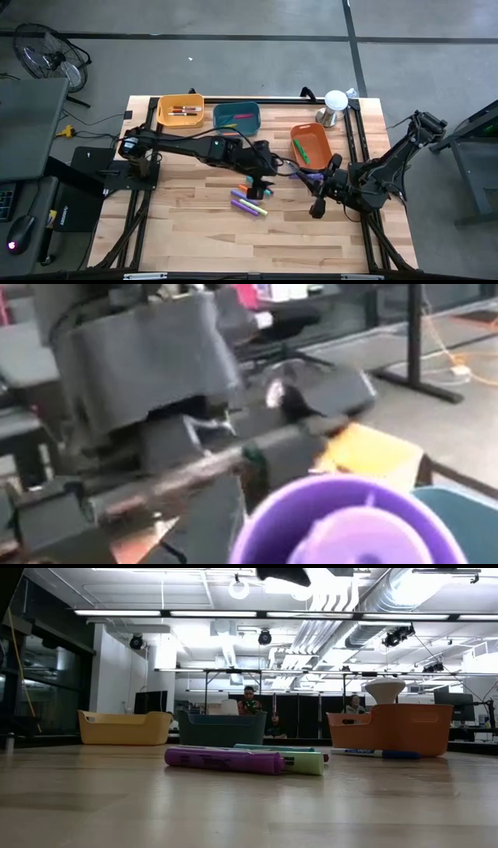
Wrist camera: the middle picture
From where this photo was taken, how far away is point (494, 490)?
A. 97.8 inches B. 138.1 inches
A.
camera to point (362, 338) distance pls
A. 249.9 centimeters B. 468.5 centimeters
B.
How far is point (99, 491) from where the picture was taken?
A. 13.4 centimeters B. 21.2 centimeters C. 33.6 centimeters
B.
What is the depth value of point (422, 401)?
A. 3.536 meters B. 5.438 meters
A.
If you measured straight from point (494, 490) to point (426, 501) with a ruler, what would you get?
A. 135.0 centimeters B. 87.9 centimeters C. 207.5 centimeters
C.
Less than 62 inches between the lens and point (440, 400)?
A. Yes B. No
B.
